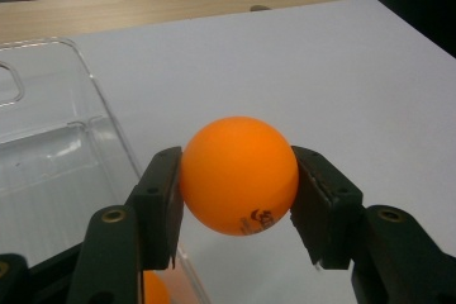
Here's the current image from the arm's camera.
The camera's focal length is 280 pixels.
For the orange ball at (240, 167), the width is 3 centimetres.
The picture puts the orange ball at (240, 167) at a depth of 7 centimetres.
